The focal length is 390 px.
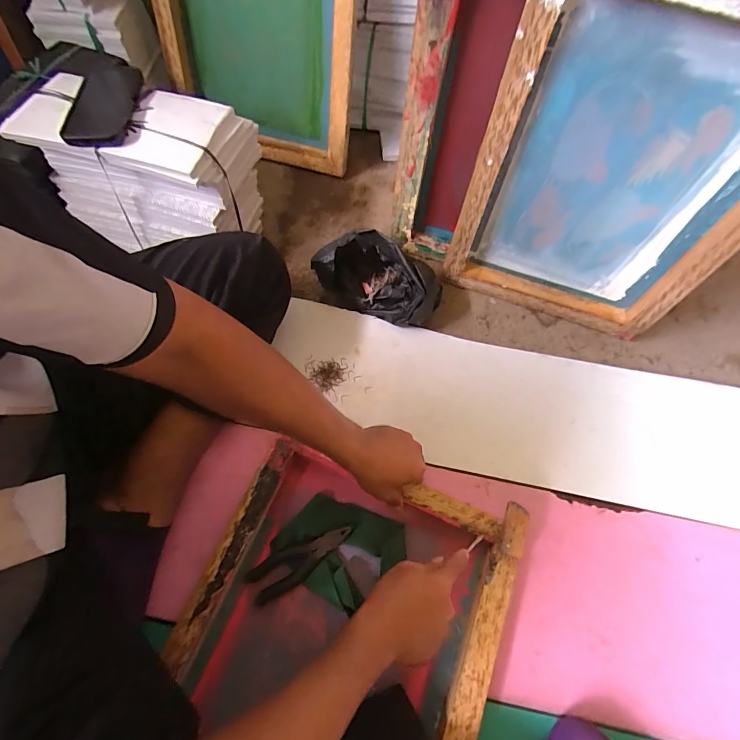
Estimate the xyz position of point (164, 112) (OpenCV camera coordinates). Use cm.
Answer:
(-29.7, -37.2, 57.1)

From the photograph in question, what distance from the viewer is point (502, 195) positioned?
605 millimetres

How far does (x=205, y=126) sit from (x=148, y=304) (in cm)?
42.3

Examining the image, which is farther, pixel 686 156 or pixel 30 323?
pixel 686 156

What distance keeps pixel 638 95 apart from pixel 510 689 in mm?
726

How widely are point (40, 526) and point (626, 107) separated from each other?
0.743m

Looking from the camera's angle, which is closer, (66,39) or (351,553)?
(351,553)

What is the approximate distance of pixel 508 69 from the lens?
446mm

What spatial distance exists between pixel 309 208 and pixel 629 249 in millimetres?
573

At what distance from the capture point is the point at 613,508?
0.592 metres

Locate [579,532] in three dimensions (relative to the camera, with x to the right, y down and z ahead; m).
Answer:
(0.308, 0.239, 0.580)

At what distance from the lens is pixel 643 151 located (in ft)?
1.622

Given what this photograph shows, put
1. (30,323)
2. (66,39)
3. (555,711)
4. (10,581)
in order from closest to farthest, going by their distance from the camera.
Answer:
(30,323) → (10,581) → (555,711) → (66,39)

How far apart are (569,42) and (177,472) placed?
0.689m

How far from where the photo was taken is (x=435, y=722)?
1.494 ft

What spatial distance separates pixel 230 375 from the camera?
0.362 m

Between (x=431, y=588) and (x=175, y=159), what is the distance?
656mm

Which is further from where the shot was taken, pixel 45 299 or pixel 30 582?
pixel 30 582

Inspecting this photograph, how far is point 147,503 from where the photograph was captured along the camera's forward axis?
0.502 meters

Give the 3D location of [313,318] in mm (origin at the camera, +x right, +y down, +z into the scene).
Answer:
(-99, -90, 694)

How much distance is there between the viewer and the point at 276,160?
826 millimetres

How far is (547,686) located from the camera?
49.5 centimetres

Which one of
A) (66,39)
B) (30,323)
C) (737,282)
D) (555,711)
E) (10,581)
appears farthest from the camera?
(737,282)
